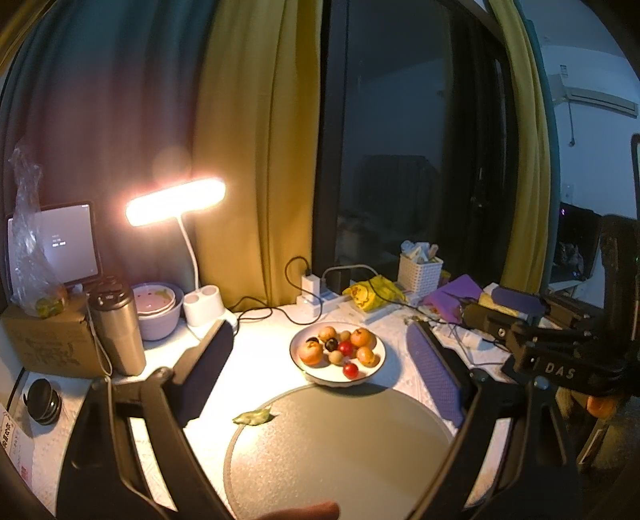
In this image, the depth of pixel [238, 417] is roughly 29.0 centimetres.
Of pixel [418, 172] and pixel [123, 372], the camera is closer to pixel [123, 372].
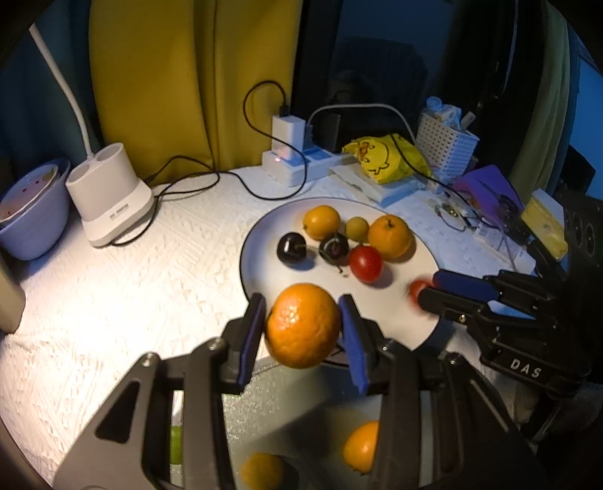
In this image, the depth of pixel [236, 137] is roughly 29.3 centimetres.
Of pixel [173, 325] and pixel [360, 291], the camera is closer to pixel [173, 325].
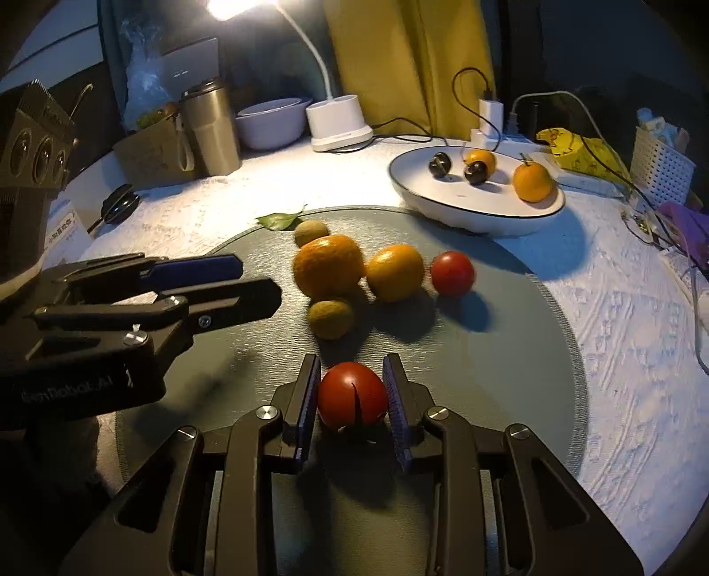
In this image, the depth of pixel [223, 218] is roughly 28.1 centimetres.
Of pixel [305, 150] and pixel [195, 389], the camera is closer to pixel [195, 389].
